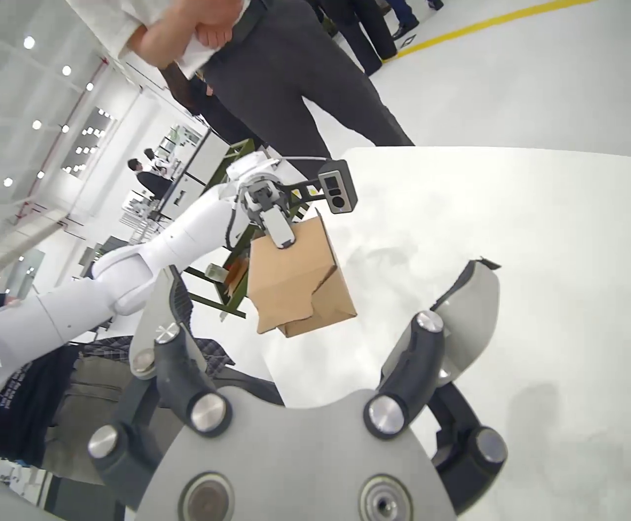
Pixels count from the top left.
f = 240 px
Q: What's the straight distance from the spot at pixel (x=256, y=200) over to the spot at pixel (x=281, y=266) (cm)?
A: 9.2 centimetres
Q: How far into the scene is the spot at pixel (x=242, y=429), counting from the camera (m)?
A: 0.057 metres
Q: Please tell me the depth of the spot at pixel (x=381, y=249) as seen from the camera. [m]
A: 0.451 metres
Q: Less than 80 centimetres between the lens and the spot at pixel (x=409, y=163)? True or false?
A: true
